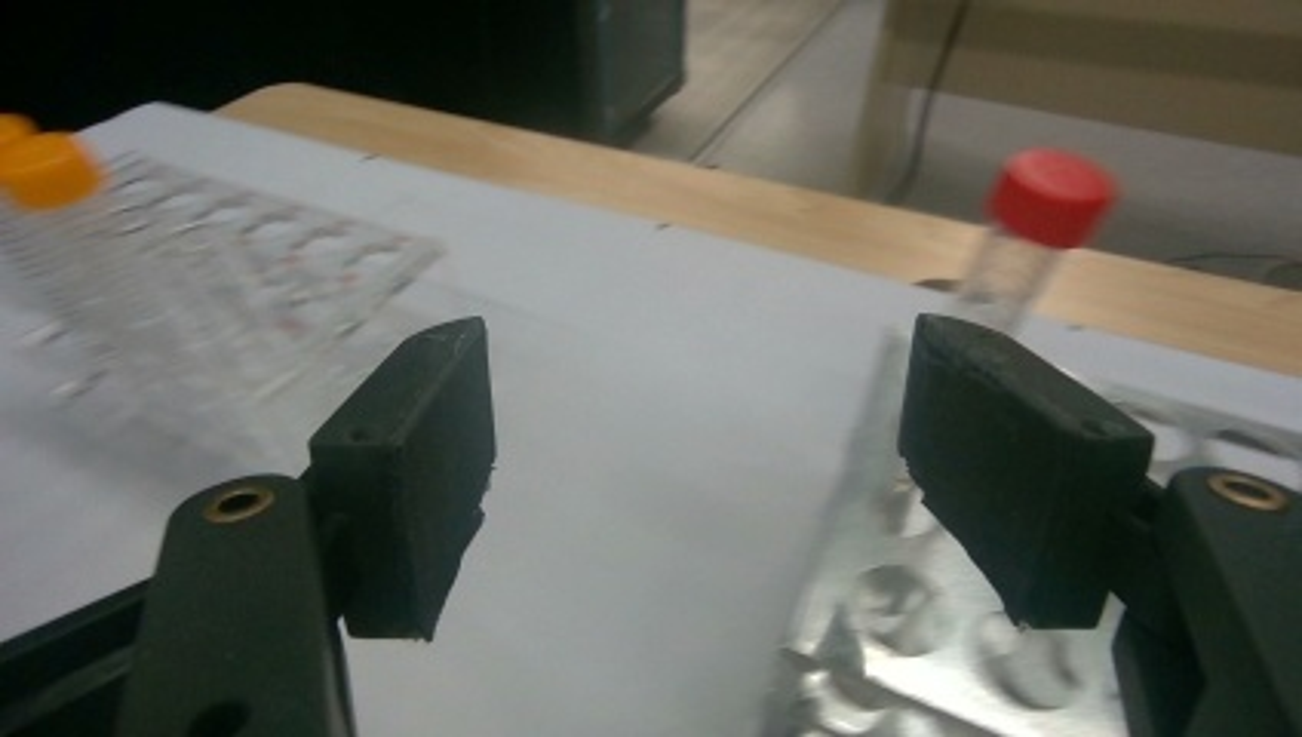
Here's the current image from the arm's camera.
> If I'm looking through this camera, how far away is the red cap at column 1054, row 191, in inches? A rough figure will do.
Around 5 inches
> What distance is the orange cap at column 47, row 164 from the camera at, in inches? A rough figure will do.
Around 6 inches
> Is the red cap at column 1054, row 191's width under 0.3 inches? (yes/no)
No
